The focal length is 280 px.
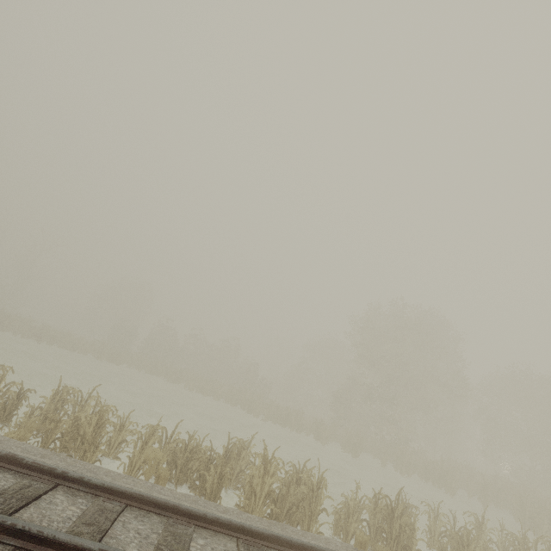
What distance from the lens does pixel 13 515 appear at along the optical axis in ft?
12.3

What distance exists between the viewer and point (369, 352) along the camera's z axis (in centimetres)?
2569

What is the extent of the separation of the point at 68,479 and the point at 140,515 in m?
1.40

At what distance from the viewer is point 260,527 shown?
5453 mm

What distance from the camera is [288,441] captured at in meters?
20.5

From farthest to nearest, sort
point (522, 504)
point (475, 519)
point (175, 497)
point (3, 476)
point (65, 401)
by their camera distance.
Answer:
point (522, 504), point (475, 519), point (65, 401), point (175, 497), point (3, 476)

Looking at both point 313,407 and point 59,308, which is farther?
point 59,308

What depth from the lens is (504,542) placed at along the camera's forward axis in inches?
375

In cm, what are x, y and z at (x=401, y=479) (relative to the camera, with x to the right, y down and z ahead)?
(859, 1393, 1877)

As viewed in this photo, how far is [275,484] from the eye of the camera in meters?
11.4

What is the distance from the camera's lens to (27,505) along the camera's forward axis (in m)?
4.01

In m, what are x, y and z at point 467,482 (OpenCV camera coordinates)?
(13.37, 14.39, 19.14)

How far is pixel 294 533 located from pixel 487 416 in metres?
30.9

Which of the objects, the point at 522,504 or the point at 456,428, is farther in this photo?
the point at 456,428

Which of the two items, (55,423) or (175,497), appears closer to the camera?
(175,497)

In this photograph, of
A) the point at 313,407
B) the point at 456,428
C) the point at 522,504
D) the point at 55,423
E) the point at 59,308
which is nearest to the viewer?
the point at 55,423

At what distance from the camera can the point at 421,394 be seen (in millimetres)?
23938

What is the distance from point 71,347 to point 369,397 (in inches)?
1169

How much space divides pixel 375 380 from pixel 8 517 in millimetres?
33058

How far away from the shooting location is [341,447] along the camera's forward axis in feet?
78.1
